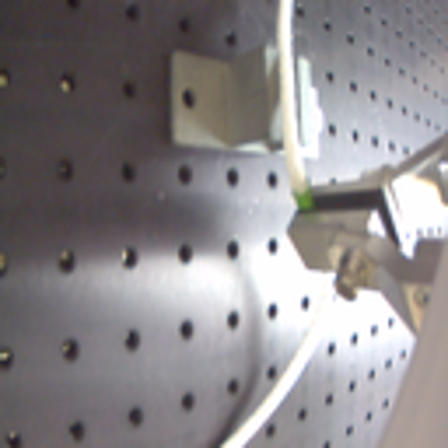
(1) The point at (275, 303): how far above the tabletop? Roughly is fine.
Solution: 0 cm
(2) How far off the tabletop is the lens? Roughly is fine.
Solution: 13 cm
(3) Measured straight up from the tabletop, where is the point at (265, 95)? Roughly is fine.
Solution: 3 cm
